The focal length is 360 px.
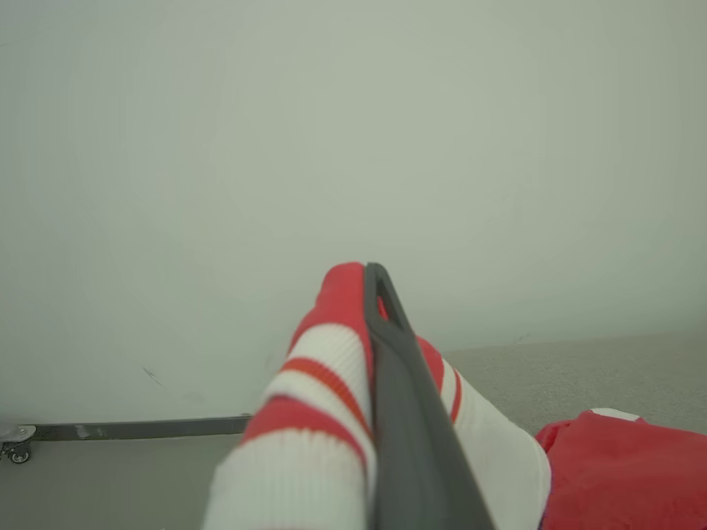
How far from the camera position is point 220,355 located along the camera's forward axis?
2.455ft

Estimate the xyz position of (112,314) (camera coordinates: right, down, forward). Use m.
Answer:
(-0.483, 0.100, 0.709)

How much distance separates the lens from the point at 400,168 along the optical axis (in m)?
0.633

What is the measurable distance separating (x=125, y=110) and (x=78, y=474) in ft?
2.394

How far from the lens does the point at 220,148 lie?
2.007 ft

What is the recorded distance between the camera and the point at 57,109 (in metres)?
0.577

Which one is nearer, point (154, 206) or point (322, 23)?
point (322, 23)

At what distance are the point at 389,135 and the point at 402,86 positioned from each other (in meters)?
0.077

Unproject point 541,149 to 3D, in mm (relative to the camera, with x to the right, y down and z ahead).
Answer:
(322, -198, 628)

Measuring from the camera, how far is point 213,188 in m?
0.635

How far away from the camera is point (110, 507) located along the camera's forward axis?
647mm

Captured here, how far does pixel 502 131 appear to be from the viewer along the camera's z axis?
0.616 meters

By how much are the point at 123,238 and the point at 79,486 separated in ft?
1.667

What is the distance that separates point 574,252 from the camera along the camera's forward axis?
2.283 feet

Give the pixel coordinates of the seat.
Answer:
(645, 368)

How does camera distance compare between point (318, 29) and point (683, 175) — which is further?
point (683, 175)

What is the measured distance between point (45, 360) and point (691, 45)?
4.398 feet
